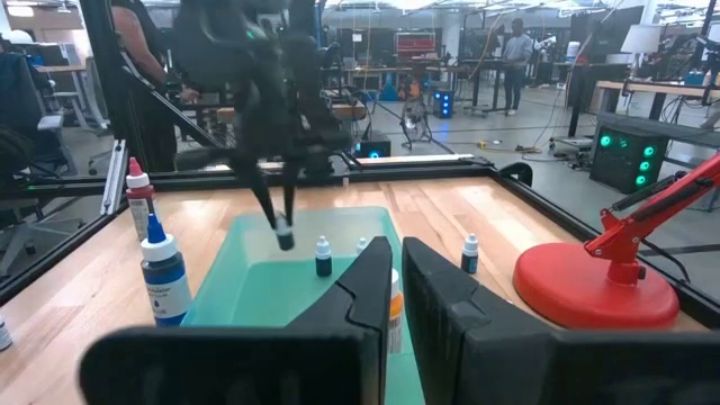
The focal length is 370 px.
When packing items in order from the camera's right side to its left side, would the gripper be packed after the tall blue bottle at (163, 263)?
[A] no
[B] yes
A
From which side should air be blown at the red-capped bottle at (141, 190) to move it away from the photo's middle, right or left?
[A] right
[B] left
A
